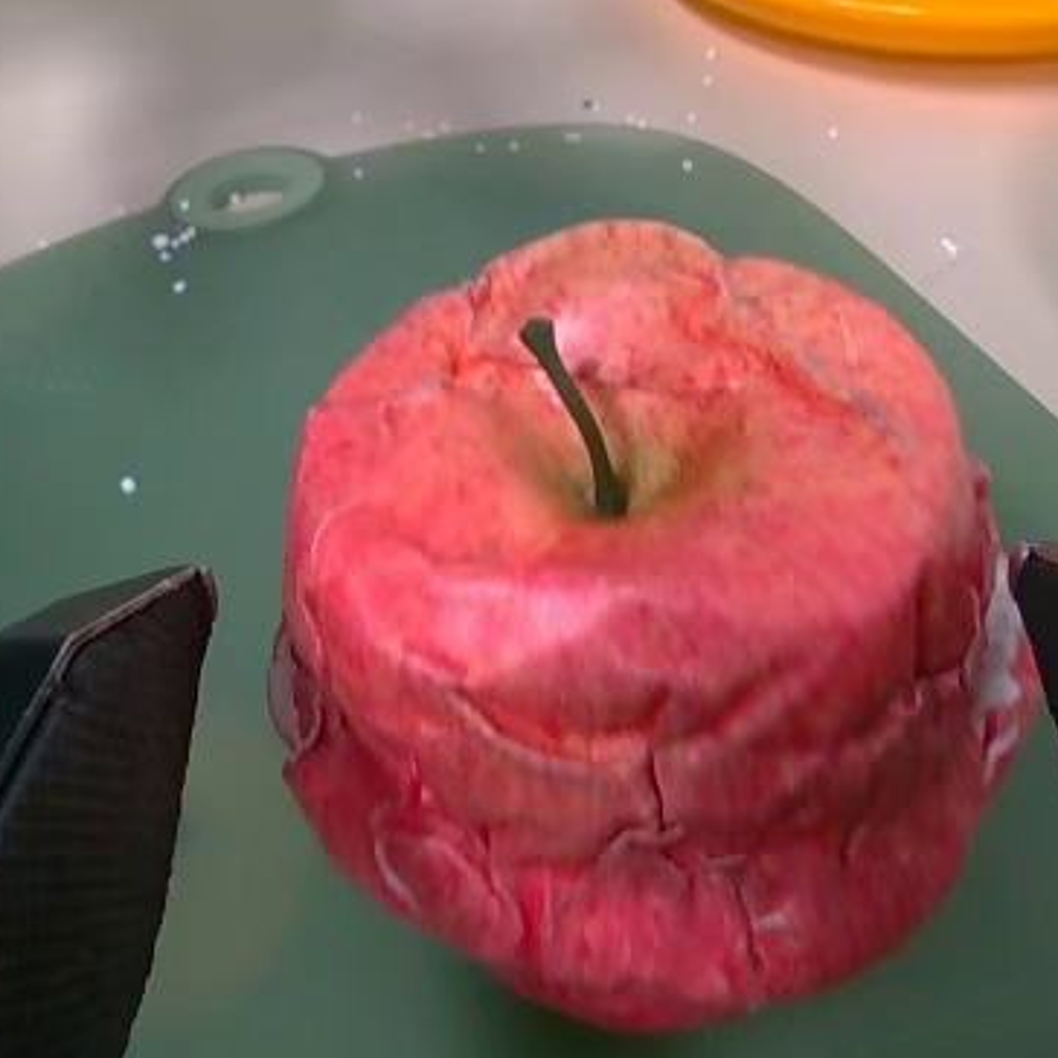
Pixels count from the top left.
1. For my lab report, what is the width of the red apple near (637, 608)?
The breadth of the red apple near (637, 608) is about 69 mm.
